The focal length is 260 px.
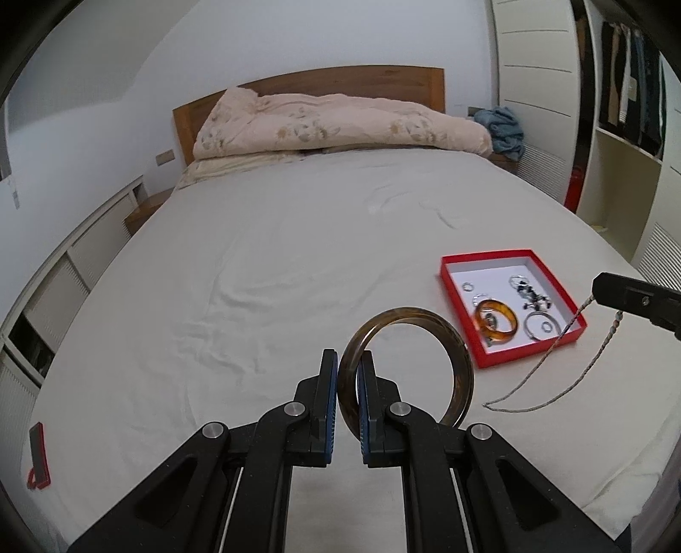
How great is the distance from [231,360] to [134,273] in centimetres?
53.4

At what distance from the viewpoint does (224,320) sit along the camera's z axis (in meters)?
0.414

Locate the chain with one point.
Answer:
(554, 383)

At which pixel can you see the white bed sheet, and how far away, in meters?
(277,277), 0.492 meters

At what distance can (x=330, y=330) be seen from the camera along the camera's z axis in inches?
14.86

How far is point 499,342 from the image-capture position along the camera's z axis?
0.318 metres

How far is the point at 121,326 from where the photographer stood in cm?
42.8

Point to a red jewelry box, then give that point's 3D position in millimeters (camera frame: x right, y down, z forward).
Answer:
[512, 358], at (229, 107, 283)

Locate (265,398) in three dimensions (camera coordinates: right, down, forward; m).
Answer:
(-0.096, 0.153, 0.298)

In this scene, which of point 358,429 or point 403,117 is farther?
point 403,117

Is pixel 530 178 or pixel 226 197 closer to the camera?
pixel 226 197

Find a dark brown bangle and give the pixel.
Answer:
(463, 375)

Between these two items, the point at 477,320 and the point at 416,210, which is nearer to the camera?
the point at 477,320

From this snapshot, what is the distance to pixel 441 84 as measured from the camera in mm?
1352

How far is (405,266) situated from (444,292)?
0.095 meters

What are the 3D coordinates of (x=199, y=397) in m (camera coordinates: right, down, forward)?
(-0.199, 0.167, 0.299)

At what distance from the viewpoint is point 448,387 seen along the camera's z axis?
0.282 metres

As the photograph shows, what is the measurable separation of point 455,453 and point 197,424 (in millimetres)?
337

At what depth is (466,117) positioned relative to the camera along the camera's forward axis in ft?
5.128

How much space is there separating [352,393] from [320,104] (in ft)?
5.214

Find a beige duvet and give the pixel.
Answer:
(341, 123)

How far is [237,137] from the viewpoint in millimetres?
1179
